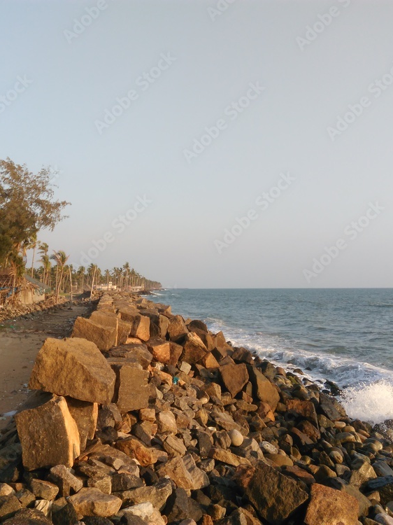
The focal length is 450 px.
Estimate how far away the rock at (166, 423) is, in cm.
547.7
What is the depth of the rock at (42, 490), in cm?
351.0
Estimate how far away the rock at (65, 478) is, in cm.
360.2
